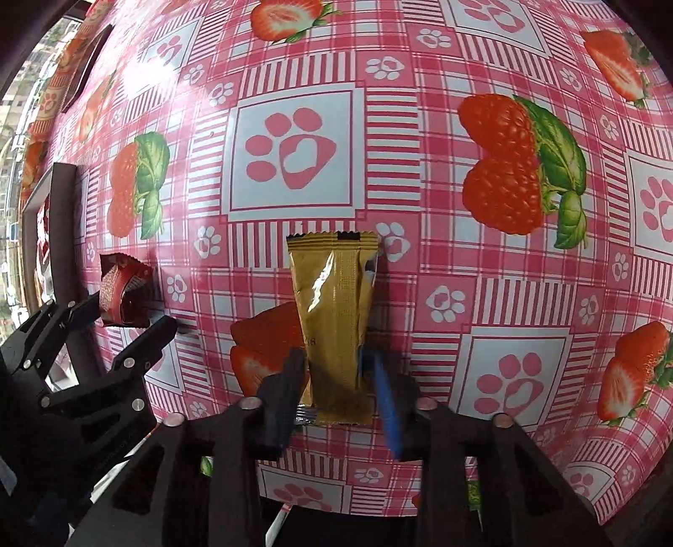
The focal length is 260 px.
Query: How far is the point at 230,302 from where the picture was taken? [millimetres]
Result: 155 millimeters
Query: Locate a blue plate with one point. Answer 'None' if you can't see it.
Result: None
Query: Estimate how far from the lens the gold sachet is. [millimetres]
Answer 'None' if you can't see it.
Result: 109 millimeters
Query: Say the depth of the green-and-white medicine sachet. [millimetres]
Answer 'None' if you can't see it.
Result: None
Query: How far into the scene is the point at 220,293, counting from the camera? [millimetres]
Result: 155 millimeters
